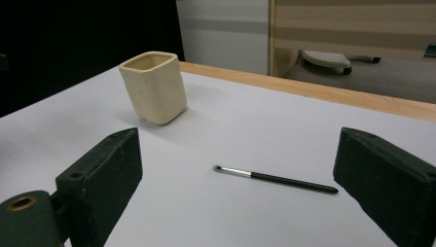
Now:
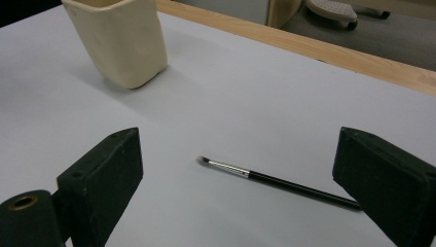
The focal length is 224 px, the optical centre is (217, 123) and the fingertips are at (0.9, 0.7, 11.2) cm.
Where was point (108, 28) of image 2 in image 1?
[149, 82]
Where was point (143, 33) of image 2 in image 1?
[171, 85]
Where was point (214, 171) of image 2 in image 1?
[226, 174]
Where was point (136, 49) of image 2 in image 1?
[166, 96]
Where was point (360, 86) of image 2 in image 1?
[336, 111]
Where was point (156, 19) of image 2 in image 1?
[180, 75]
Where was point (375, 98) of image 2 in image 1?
[348, 118]
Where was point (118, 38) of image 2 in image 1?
[155, 88]
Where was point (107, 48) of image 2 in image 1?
[147, 96]
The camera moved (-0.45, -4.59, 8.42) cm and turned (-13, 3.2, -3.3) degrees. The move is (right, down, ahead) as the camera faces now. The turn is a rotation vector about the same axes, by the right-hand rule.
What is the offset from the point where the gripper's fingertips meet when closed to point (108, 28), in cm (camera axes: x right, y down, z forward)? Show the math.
Match in image 1: (149, 82)
Lens distortion: small
Corrected for the turn = (149, 82) rotated by (13, -3.2, 3.3) degrees = (134, 20)
Parallax in x = 134 - 108 = 26 px
Pixels from centre = 134 - 217 = -83 px
Depth = (focal length * move right - pixels from centre * move ahead) / parallax = (224 * (-0.45) - (-83) * 8.42) / 26 = (-100.8 - (-698.86)) / 26 = 598.06 / 26 = 23.0 cm
Right of the camera = (x - centre x) * depth / focal length = (108 - 217) * 23.0 / 224 = -11.2 cm
Down from the camera = (y - centre y) * depth / focal length = (28 - 123) * 23.0 / 224 = -9.8 cm
Offset = (right, down, depth) - fingertips = (-11.2, -9.8, 23.0) - (0.9, 0.7, 11.2) = (-12.1, -10.5, 11.8) cm
Would the fingertips close on that exact spot? no
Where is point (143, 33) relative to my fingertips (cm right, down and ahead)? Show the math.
Match in image 1: (171, 85)
Lens distortion: small
Corrected for the turn = (171, 85) rotated by (13, -3.2, 3.3) degrees = (158, 25)
Parallax in x = 158 - 143 = 15 px
Pixels from centre = 158 - 217 = -59 px
Depth = (focal length * move right - pixels from centre * move ahead) / parallax = (224 * (-0.45) - (-59) * 8.42) / 15 = (-100.8 - (-496.78)) / 15 = 395.98 / 15 = 26.4 cm
Right of the camera = (x - centre x) * depth / focal length = (143 - 217) * 26.4 / 224 = -8.7 cm
Down from the camera = (y - centre y) * depth / focal length = (33 - 123) * 26.4 / 224 = -10.6 cm
Offset = (right, down, depth) - fingertips = (-8.7, -10.6, 26.4) - (0.9, 0.7, 11.2) = (-9.6, -11.3, 15.2) cm
Would the fingertips close on that exact spot? no
